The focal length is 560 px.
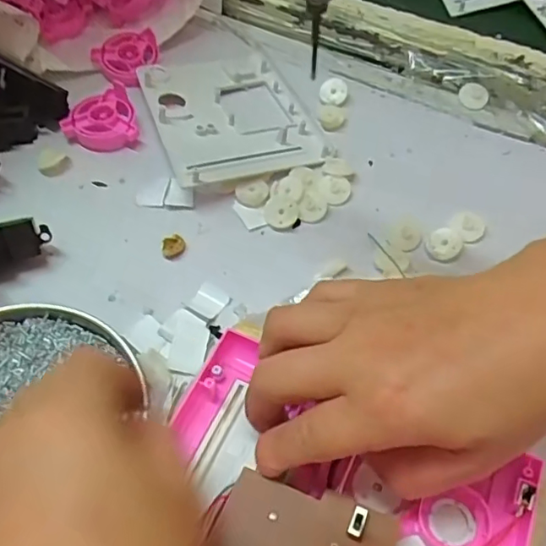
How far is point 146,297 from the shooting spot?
351mm

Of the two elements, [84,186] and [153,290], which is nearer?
[153,290]

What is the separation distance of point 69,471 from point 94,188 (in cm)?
28.3

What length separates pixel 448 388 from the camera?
8.08 inches

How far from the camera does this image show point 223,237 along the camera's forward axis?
38.2 centimetres

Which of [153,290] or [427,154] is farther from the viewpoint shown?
[427,154]

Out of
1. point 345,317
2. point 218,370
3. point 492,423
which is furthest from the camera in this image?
point 218,370

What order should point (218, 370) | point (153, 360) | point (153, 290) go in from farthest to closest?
point (153, 290), point (153, 360), point (218, 370)

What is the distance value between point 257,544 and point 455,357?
11.7cm

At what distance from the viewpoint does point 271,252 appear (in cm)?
37.6

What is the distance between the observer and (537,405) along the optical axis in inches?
7.98

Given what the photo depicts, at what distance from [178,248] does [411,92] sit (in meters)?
0.24

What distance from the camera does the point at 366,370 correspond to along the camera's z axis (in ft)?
0.71

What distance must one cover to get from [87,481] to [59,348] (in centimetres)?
16.8

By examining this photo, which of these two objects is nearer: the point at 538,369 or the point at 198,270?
the point at 538,369

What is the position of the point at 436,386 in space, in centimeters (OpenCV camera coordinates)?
(6.0, 4.2, 20.6)

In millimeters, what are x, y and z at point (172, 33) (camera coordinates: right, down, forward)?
(-89, -212, 499)

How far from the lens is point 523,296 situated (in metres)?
0.22

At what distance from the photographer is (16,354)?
0.30 m

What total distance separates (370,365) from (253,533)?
3.68 inches

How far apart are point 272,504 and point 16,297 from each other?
20.7cm

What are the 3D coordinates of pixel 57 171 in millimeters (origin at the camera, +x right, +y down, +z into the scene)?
(-156, -73, 408)

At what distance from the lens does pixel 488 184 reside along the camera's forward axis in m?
0.42
